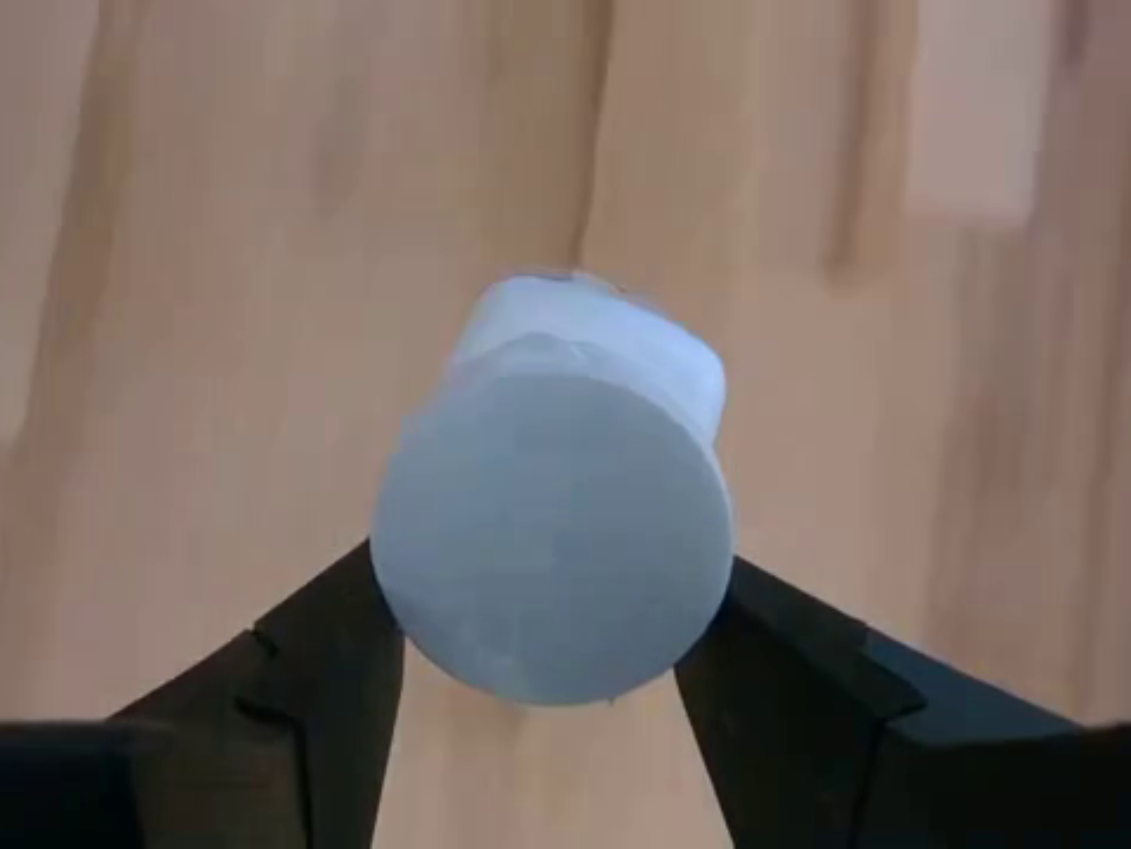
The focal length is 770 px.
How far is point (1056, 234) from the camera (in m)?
0.225
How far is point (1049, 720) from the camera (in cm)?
5.9
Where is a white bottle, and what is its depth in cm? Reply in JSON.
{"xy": [552, 527], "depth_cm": 7.8}
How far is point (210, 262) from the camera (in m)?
0.200
